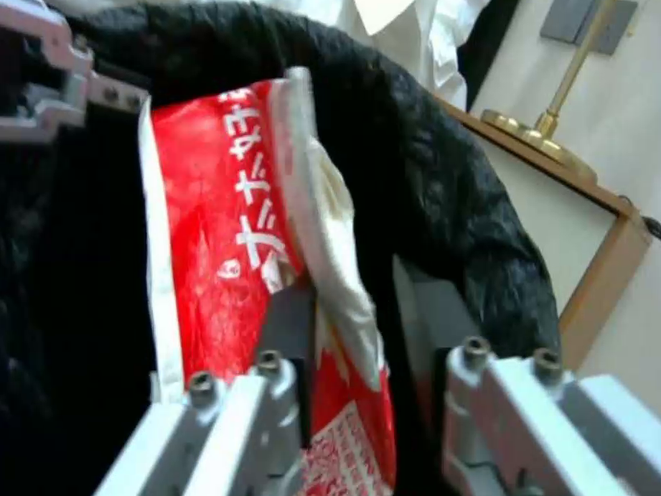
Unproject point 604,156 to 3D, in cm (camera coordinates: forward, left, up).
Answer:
(77.5, -60.5, 15.2)

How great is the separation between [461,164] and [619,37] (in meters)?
0.89

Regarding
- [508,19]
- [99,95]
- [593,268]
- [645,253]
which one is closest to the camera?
[99,95]

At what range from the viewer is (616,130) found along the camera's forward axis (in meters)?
0.77

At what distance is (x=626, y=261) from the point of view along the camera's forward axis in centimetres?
60.1

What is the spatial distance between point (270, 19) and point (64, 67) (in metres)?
0.10

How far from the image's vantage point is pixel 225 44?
0.18 meters

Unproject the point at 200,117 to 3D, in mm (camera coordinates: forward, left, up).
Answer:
(165, 61, 46)

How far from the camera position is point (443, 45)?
846 mm

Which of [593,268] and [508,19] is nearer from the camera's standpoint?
[593,268]

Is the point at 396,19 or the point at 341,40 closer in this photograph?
the point at 341,40

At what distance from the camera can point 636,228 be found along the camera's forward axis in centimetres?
53.3

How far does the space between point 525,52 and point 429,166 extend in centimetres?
93.2

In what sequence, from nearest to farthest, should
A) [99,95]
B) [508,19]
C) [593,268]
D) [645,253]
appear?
1. [99,95]
2. [593,268]
3. [645,253]
4. [508,19]

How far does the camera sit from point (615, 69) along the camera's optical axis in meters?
0.78

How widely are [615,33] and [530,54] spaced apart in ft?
0.56

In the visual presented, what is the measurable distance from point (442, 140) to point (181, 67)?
0.14m

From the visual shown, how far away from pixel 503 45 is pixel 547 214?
56.3cm

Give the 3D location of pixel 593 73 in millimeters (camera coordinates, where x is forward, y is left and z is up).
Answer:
(803, -602, 300)

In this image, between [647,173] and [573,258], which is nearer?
[573,258]

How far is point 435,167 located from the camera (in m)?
0.18

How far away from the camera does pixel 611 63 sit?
78.1 centimetres

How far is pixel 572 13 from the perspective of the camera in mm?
843
